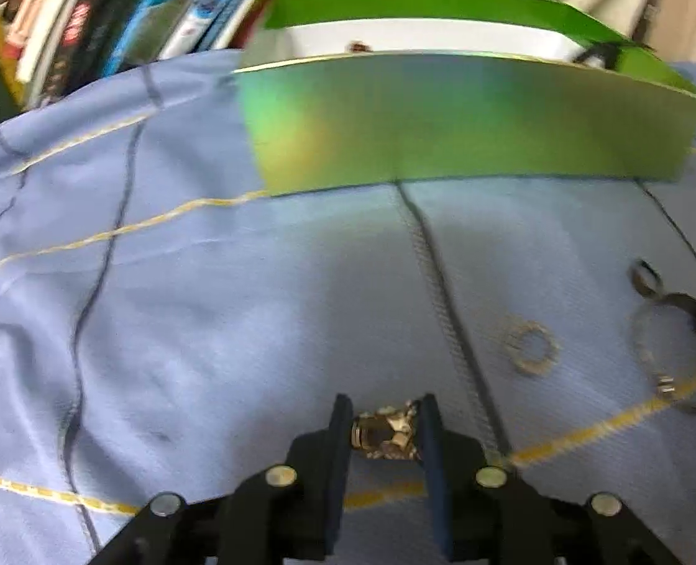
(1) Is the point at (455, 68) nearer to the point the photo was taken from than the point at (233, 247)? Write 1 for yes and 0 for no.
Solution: 1
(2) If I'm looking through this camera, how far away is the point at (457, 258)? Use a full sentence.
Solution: In camera coordinates, the point at (457, 258) has a depth of 164 mm.
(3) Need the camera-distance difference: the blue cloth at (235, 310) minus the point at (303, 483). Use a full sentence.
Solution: In this image, the blue cloth at (235, 310) is behind the point at (303, 483) by roughly 81 mm.
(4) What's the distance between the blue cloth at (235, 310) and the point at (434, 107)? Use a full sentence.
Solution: Going straight from the blue cloth at (235, 310) to the point at (434, 107) covers 125 mm.
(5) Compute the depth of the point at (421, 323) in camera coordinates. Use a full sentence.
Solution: The point at (421, 323) lies at roughly 147 mm from the camera.
